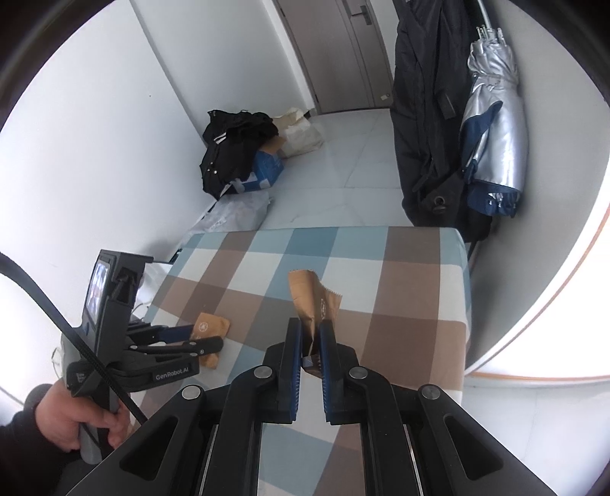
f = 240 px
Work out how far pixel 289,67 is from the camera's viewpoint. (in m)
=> Roughly 1.677 m.
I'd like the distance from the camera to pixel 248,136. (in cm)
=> Depth: 106.4 cm.
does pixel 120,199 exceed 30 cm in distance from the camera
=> yes
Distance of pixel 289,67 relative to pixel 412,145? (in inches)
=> Around 89.3 in, point to point.
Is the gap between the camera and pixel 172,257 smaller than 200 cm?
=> yes
